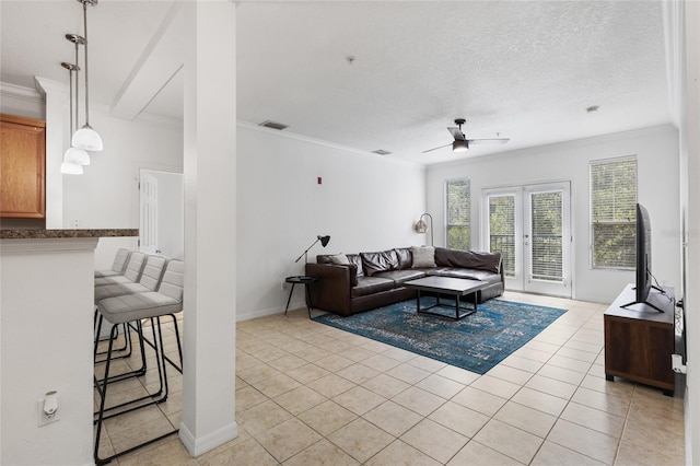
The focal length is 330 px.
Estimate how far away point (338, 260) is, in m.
5.287
